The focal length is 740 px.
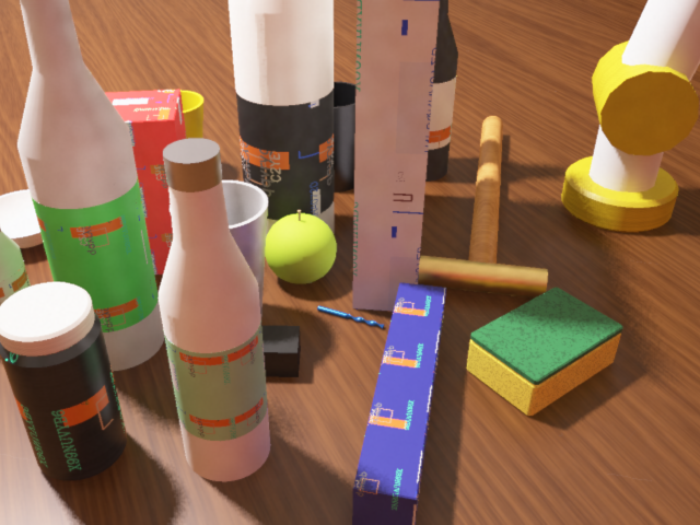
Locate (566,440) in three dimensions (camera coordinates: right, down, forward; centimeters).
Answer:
(15.2, 12.5, 53.1)

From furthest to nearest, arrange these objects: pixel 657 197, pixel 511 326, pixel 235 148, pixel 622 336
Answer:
pixel 235 148, pixel 657 197, pixel 622 336, pixel 511 326

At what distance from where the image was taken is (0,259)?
22.06 inches

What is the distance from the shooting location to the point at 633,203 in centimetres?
73.7

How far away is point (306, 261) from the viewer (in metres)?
0.644

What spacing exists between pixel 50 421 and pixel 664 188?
2.005ft

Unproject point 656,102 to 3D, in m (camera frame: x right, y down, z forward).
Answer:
(0.275, -0.144, 0.684)

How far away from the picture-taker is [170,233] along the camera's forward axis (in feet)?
2.181

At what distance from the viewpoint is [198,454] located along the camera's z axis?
1.590 ft

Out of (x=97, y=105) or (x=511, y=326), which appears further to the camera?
(x=511, y=326)

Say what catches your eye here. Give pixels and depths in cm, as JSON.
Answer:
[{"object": "bottle", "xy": [212, 323], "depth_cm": 41.7}, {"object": "sponge", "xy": [543, 349], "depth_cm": 55.3}, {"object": "hammer", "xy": [485, 237], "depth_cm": 69.9}]

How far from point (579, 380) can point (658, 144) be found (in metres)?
0.266

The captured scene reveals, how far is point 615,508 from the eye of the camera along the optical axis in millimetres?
485

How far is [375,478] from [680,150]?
0.651 m

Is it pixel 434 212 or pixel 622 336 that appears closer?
pixel 622 336

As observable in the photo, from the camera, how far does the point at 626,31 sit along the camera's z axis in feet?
4.196

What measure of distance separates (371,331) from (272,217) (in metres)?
0.152

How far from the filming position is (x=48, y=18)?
1.462ft
